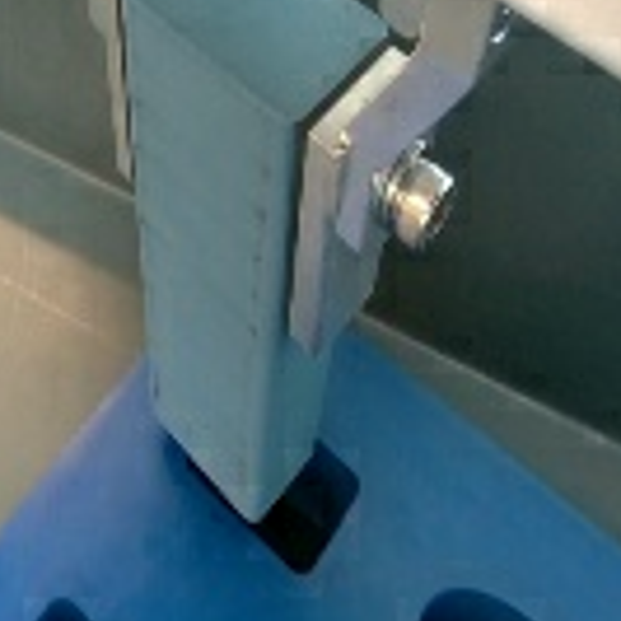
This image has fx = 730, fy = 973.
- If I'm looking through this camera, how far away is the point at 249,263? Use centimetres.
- Close to 12.8 cm.
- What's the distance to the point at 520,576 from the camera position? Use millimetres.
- The camera is 194 mm from the point at 520,576.
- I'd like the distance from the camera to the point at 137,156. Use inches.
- About 5.4 in from the camera.
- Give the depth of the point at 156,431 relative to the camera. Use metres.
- Roughly 0.203 m.
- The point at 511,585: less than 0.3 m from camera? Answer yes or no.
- yes
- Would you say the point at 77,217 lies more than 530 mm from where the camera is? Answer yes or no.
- no
